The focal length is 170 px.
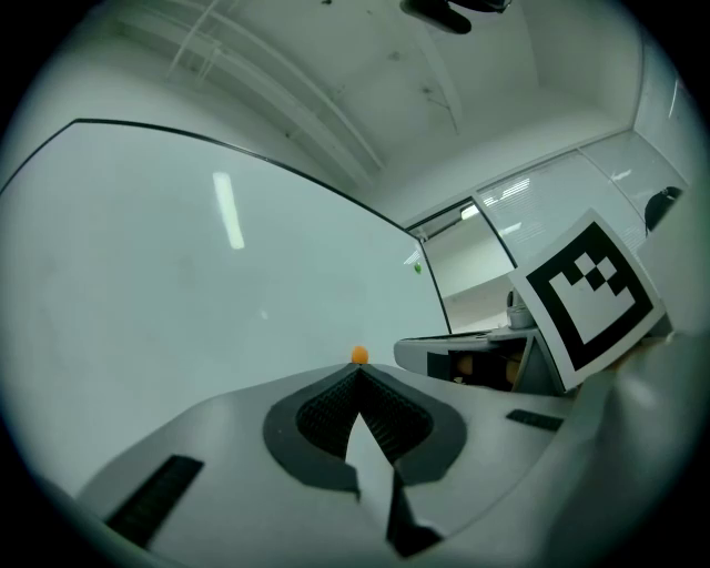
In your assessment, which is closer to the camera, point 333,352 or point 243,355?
point 243,355

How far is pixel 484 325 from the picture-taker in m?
2.418

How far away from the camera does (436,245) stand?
3.103 metres

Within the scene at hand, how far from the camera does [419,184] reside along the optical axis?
61.98 inches

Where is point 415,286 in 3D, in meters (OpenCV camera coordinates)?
(0.161, 0.013, 0.441)

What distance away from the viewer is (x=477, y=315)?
2.522m

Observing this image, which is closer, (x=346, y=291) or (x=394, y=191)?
(x=346, y=291)

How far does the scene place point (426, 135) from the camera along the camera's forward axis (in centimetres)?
164.2

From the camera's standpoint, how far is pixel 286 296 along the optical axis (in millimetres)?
214

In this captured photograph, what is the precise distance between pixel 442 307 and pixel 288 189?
1.715 ft

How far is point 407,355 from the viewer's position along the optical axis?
132mm

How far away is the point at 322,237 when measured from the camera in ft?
0.986

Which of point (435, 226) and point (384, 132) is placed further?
point (435, 226)

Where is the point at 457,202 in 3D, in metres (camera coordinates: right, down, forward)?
(0.913, -0.718, 1.291)

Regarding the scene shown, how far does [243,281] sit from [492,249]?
11.052ft

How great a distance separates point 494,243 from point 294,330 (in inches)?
132.84

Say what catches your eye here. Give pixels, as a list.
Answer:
- magnet (359, 355)

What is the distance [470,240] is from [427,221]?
1.845m
